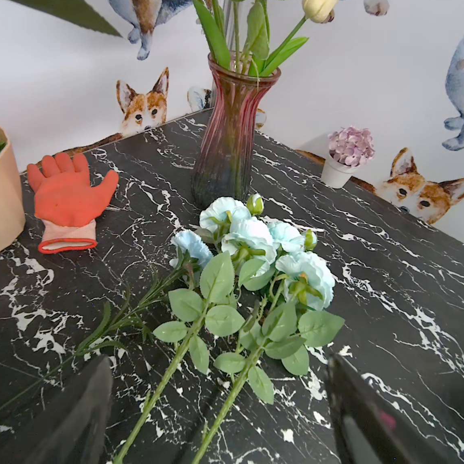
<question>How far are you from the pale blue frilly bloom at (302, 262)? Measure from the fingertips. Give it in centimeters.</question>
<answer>approx 26.0 cm</answer>
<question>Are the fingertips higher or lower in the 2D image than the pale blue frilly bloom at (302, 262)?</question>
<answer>In the 2D image, the fingertips appear lower than the pale blue frilly bloom at (302, 262).</answer>
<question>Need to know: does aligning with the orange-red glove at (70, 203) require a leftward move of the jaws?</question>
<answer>Yes</answer>
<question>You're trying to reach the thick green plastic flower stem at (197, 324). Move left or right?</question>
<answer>Hmm, left.</answer>
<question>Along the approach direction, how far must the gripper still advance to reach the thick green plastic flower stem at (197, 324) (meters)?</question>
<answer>0.136 m.</answer>
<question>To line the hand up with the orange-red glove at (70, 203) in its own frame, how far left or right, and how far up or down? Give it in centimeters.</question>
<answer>The sideways and vertical offset from the gripper's axis to the orange-red glove at (70, 203) is 21.5 cm to the left and 7.4 cm down.</answer>
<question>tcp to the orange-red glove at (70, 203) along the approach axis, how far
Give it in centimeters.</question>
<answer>Roughly 29.5 cm.</answer>
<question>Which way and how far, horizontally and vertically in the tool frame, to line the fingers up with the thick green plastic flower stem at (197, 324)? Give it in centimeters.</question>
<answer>Shift 2.3 cm to the left and 12.9 cm down.</answer>
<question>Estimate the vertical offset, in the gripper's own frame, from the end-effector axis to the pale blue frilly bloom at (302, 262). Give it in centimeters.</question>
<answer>For the arm to point straight at the pale blue frilly bloom at (302, 262), its up/down shift in gripper coordinates is 11.2 cm down.</answer>
